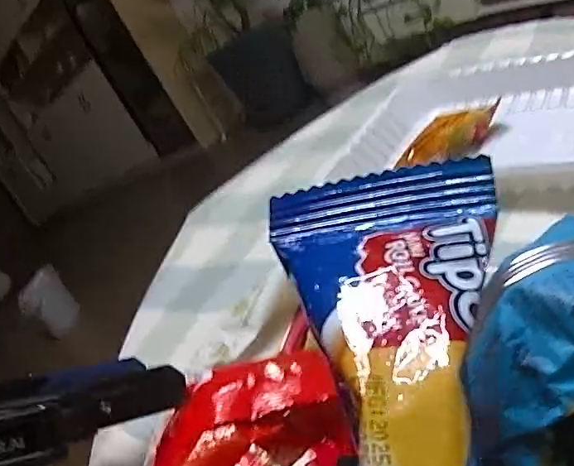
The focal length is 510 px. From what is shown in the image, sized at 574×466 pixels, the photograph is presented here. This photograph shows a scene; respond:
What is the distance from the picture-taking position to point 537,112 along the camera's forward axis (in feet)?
1.15

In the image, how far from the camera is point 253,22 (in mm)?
2590

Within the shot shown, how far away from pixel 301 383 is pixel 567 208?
172 mm

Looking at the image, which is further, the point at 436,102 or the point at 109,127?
the point at 109,127

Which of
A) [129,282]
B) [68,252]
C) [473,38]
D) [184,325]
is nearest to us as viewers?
[184,325]

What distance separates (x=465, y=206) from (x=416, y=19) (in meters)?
2.25

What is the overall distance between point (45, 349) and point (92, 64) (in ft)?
6.53

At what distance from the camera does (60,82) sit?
3446mm

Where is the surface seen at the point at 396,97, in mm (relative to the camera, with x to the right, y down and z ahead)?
(92, -125, 442)

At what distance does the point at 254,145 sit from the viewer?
258.9cm

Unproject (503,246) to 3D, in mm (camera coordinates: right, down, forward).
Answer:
(109, 5, 242)

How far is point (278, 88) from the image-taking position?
2.54 metres

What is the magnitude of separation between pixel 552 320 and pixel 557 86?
31.5cm

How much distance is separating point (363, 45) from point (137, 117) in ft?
5.57

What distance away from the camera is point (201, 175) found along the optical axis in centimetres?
269.0

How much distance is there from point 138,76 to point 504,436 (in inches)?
130.62

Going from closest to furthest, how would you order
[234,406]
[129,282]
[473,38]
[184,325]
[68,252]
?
[234,406] → [184,325] → [473,38] → [129,282] → [68,252]

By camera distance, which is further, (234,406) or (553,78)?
(553,78)

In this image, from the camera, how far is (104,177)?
3894 millimetres

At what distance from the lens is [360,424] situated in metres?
0.10

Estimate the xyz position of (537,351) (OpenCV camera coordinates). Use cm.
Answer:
(7.0, 3.2, 12.7)

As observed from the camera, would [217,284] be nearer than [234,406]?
No

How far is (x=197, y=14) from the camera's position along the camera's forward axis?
2.67 m
